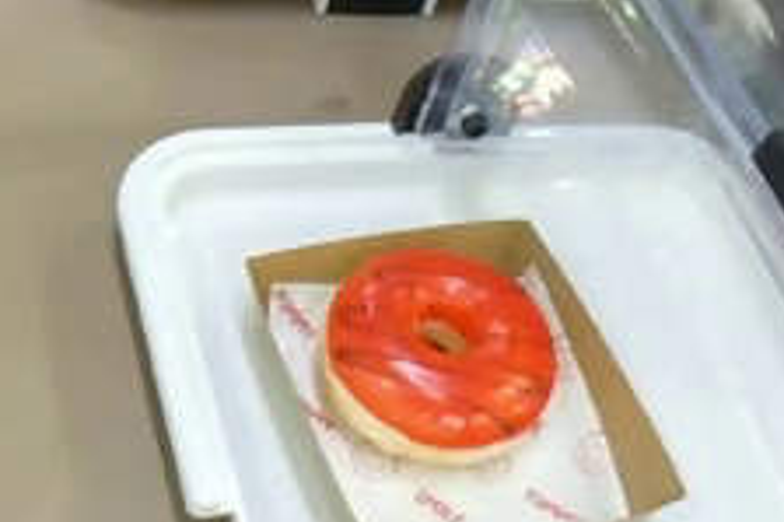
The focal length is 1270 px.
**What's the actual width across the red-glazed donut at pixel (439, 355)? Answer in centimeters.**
8.7 cm

